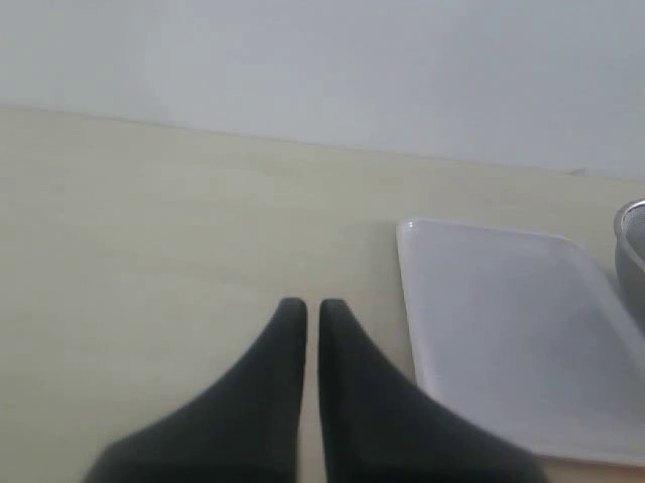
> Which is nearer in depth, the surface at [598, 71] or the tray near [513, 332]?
the tray near [513, 332]
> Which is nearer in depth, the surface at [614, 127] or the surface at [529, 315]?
the surface at [529, 315]
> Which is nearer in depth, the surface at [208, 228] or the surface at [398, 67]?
the surface at [208, 228]
